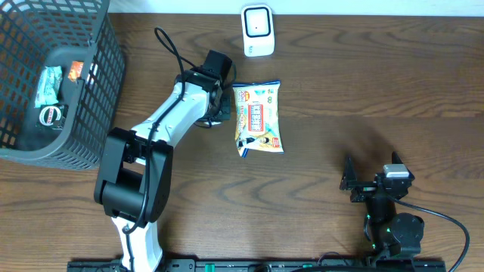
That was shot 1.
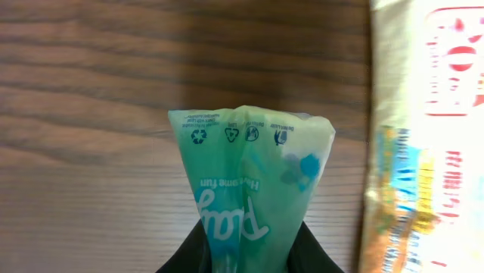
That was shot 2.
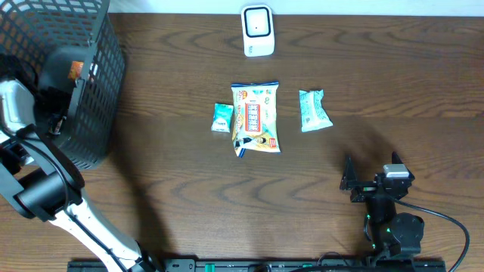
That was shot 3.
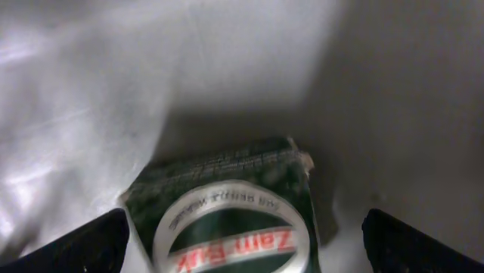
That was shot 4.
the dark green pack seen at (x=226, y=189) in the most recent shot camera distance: 8.0 cm.
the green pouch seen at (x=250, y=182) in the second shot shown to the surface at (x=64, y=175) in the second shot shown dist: 11.2 cm.
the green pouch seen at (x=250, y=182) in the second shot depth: 6.8 cm.
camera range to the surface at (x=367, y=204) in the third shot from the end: 12.9 cm.
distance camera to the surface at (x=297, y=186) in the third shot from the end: 6.8 cm.
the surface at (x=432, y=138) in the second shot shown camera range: 10.4 cm.
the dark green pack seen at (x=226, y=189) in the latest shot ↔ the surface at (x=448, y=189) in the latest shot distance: 10.7 cm.
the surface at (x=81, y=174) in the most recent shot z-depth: 10.3 cm.
